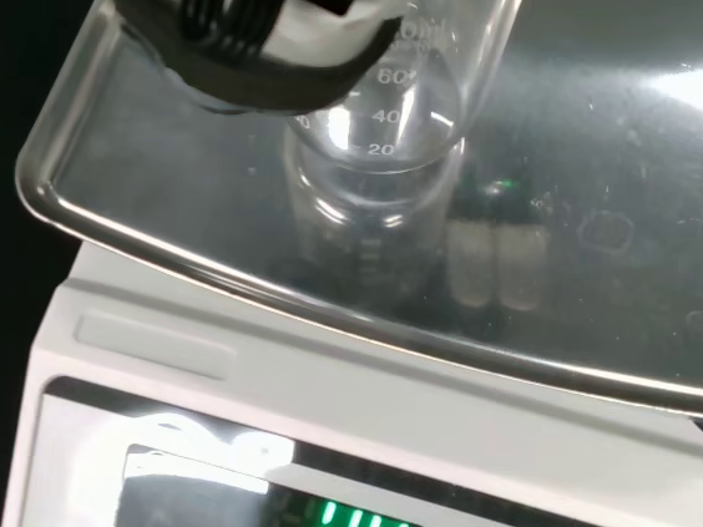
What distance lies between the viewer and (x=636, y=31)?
20.9cm

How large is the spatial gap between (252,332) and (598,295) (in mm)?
85

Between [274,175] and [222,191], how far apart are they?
0.045 ft

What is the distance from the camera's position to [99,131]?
0.645ft

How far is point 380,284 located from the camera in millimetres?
184

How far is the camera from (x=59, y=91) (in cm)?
19.5

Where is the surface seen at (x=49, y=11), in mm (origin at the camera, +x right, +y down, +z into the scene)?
(-89, -75, 228)

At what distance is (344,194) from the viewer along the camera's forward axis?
0.628 feet

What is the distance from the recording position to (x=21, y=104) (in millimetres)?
226

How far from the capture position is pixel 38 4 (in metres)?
0.229

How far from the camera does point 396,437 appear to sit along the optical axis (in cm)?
18.5

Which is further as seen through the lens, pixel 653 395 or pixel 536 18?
pixel 536 18

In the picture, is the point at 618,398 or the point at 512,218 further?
the point at 512,218

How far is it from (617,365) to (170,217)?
11.2cm

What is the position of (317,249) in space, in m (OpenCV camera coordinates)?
(-0.008, -0.003, 0.187)

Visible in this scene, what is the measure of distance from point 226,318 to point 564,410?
0.087 m

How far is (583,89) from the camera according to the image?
0.203 meters

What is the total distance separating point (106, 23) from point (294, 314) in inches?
3.81

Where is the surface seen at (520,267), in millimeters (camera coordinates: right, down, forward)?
(41, 1, 186)

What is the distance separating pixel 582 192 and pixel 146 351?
0.383 feet
